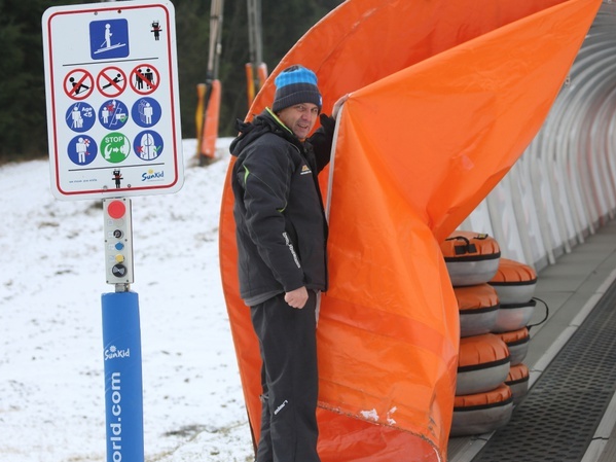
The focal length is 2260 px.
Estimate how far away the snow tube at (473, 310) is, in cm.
1318.0
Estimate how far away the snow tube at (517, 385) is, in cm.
1441.4
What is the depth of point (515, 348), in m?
14.445
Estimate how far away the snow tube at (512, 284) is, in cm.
1441.4
